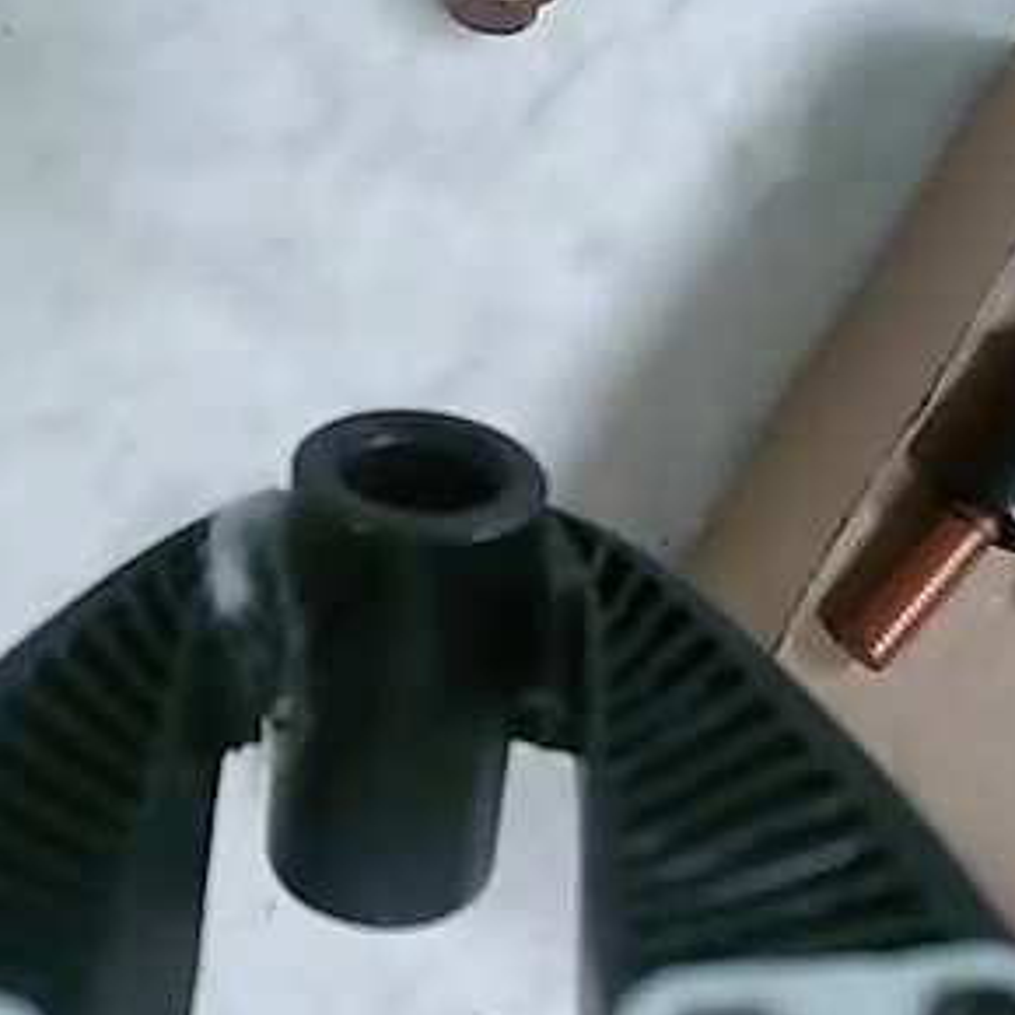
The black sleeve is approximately 1.9 centimeters in width.
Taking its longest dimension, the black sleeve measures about 4.1 centimeters.
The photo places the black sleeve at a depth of 11.6 centimeters.
